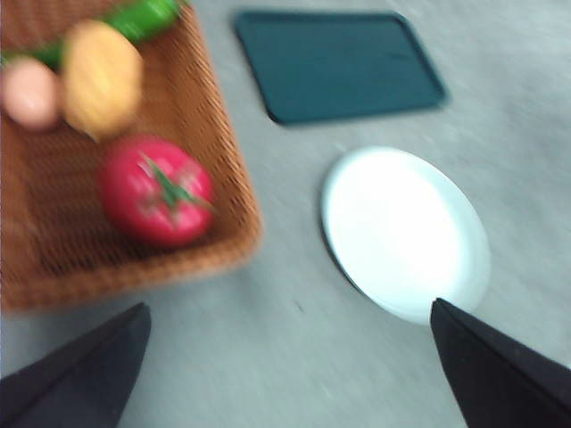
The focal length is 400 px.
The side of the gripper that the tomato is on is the left.
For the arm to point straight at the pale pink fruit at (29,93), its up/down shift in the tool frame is 1.9 inches up.
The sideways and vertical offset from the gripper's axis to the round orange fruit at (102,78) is 5.9 inches left and 2.3 inches up.
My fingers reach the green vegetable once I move 5.4 inches left, 4.3 inches up and 12.0 inches forward.
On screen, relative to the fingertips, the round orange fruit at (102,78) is higher.
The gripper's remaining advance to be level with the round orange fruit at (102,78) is 9.1 inches.
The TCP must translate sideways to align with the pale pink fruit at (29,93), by 8.2 inches left.
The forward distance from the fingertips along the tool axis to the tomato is 6.8 inches.
